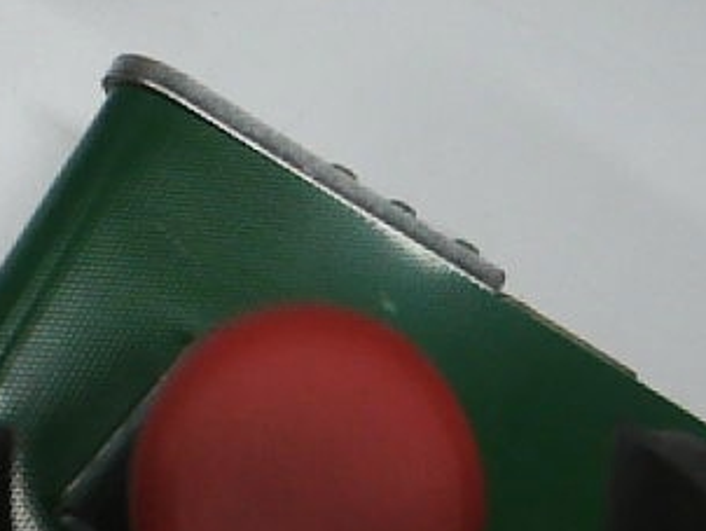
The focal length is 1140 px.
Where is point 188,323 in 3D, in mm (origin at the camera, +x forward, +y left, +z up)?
(194, 28, -10)

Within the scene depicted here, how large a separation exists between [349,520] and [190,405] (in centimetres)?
2.3

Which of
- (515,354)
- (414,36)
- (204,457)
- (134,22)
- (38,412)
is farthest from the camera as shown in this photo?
(414,36)

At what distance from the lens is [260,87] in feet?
0.915

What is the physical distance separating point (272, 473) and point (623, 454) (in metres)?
0.039

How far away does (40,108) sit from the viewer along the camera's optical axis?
10.28 inches

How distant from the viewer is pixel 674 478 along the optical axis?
10.7 cm

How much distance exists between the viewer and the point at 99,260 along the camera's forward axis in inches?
7.52

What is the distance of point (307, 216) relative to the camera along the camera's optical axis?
203 millimetres

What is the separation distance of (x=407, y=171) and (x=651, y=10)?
0.292 ft

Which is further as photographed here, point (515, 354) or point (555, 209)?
point (555, 209)

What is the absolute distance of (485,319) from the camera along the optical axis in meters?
0.211

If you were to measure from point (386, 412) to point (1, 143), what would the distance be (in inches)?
6.01

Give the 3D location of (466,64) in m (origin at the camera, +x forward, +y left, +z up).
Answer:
(0.298, -0.029, 0.052)

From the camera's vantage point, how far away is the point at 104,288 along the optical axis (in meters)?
0.190

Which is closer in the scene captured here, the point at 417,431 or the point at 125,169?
the point at 417,431

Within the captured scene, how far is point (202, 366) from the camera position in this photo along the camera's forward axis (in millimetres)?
137

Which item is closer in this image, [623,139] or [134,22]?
[134,22]

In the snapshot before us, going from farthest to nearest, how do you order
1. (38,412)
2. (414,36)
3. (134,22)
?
(414,36) → (134,22) → (38,412)

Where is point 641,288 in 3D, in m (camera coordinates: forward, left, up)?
(0.304, -0.076, -0.006)

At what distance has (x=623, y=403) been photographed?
21.7 centimetres

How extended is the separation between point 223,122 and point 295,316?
67 millimetres
